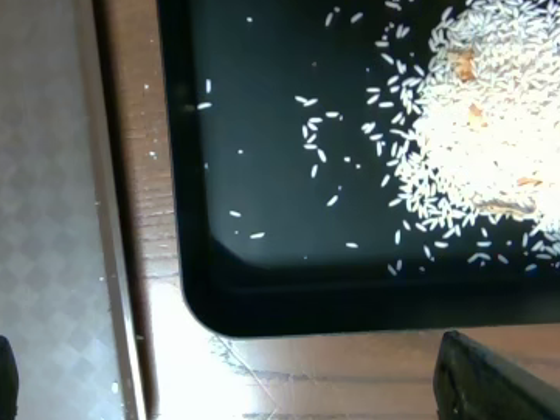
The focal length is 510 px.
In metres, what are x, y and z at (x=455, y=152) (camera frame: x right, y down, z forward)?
(0.084, -0.028, 0.257)

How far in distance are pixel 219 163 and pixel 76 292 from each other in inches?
4.04

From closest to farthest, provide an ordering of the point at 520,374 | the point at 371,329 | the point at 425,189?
1. the point at 520,374
2. the point at 371,329
3. the point at 425,189

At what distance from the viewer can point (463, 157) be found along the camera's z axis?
25.8 cm

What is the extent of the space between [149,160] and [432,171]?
0.141 m

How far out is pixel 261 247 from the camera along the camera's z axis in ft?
0.855

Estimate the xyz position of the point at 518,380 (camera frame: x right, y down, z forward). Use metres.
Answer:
(0.035, 0.025, 0.080)

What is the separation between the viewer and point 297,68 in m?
0.248

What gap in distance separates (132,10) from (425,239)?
0.187 m

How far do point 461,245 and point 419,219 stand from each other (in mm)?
25

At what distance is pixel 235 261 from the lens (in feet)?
0.856

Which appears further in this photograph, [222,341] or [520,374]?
[222,341]

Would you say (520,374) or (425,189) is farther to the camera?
(425,189)

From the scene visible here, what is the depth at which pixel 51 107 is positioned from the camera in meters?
0.243

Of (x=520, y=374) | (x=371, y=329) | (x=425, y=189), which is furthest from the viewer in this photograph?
(x=425, y=189)

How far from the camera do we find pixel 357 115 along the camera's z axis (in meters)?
0.253

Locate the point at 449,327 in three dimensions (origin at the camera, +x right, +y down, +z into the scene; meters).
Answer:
(0.078, 0.055, 0.248)

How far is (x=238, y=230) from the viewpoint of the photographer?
0.259m

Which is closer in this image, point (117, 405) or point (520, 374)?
point (520, 374)

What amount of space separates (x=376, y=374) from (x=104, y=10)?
9.25 inches

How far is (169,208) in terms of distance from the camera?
257 mm

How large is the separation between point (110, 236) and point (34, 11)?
4.73 inches

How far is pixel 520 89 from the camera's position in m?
0.254
